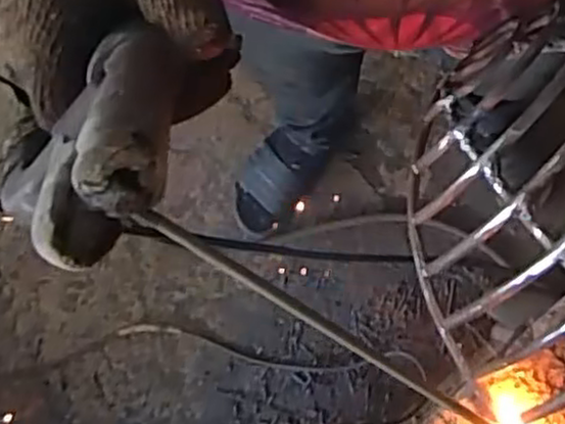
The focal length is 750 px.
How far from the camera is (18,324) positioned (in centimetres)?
128.7

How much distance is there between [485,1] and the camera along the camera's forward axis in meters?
0.306

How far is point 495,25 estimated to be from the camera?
0.330 meters

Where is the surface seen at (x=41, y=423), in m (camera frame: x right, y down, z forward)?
(-0.364, 0.320, 1.274)

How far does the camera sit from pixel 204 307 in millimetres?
1240

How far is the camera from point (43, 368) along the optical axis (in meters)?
1.285

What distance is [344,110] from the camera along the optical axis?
1122mm

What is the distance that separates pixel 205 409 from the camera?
1.225 m

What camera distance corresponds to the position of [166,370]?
1242mm

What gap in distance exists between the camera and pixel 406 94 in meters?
1.225

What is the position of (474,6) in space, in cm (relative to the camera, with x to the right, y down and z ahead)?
(8.4, -8.9, 31.0)
